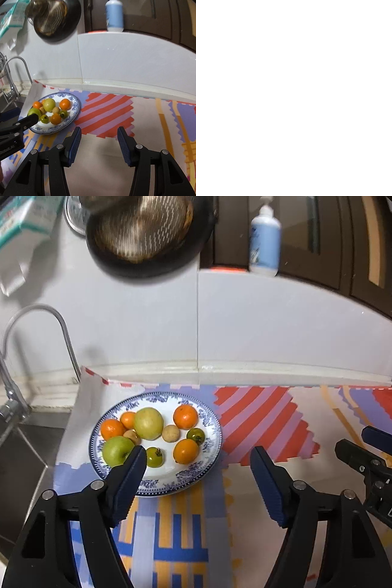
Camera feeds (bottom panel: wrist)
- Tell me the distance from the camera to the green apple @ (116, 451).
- 22.1 centimeters
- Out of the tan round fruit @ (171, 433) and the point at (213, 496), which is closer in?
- The point at (213, 496)
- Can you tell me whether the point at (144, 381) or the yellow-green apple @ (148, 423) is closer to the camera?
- The yellow-green apple @ (148, 423)
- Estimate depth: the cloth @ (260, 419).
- 32.7 centimeters
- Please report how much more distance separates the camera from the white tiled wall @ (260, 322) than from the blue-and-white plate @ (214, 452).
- 8.1 centimeters
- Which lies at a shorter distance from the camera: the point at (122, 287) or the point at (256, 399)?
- The point at (122, 287)
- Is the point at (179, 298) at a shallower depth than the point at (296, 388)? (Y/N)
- Y
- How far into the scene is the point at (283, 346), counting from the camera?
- 36.3 centimeters
